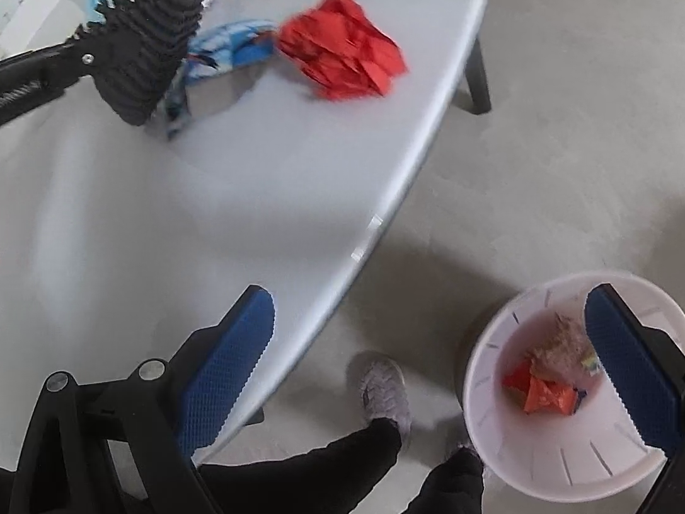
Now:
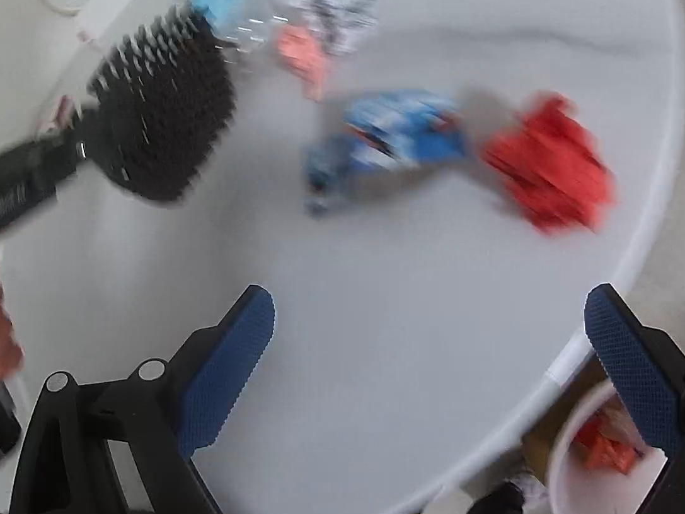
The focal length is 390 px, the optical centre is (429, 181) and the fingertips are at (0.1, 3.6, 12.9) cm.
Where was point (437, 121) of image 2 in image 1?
[252, 35]
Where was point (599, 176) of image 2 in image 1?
[382, 47]
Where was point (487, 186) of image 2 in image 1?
[296, 80]
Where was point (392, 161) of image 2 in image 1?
[213, 70]
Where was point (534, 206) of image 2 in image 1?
[323, 80]
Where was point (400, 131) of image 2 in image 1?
[222, 48]
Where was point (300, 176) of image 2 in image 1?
[160, 112]
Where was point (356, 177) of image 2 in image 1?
[188, 91]
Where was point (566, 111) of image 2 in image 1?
out of view
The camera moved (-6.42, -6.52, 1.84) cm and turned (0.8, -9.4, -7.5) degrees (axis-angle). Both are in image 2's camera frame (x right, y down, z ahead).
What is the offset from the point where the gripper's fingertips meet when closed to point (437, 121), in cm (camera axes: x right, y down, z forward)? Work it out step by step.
In image 1: (252, 35)
Lens distortion: too large to triangulate
Estimated depth ≈ 20.6 cm
Right of the camera = (x - centre x) * depth / focal length = (437 - 429) * 20.6 / 390 = 0.4 cm
Down from the camera = (y - centre y) * depth / focal length = (121 - 181) * 20.6 / 390 = -3.2 cm
From the fingertips = (right, down, depth) - fingertips = (0.4, -3.2, 20.6) - (0.1, 3.6, 12.9) = (0.3, -6.8, 7.7) cm
Would closing now pinch that exact spot? no
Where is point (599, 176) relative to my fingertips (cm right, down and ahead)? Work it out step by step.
In image 1: (382, 47)
Lens distortion: too large to triangulate
Estimated depth ≈ 16.9 cm
Right of the camera ≈ 7.9 cm
Down from the camera ≈ -0.2 cm
From the fingertips = (right, down, depth) - fingertips = (7.9, -0.2, 16.9) - (0.1, 3.6, 12.9) = (7.8, -3.8, 4.0) cm
Would closing now pinch that exact spot? no
